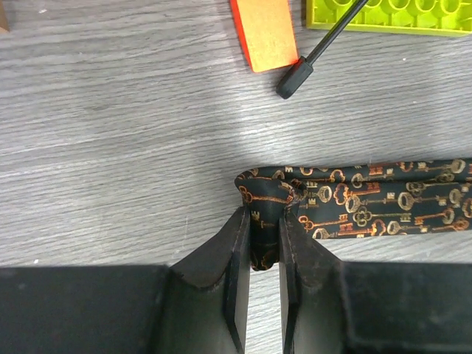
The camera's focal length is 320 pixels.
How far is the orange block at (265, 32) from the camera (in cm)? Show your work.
True size ≈ 2.6 cm
Endpoints: (239, 37), (292, 27)
Size in pixels = √((292 - 239)² + (37 - 27)²) = 54 px
Depth = focal length · true size / size in pixels = 320 · 2.6 / 54 = 15.4 cm
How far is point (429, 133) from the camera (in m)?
0.197
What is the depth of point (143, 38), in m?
0.151
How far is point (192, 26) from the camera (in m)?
0.155
